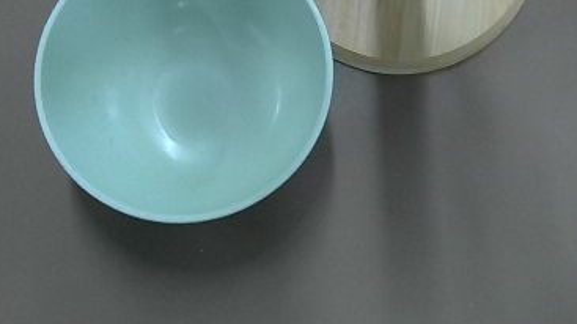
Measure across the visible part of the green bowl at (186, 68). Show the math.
Physical size ~ 13.4 cm
Edges: (35, 77), (332, 77)
Size in the image = 332 - 35 = 297 px
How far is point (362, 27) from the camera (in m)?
0.379
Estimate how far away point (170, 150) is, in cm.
36.9
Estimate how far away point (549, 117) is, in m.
0.382
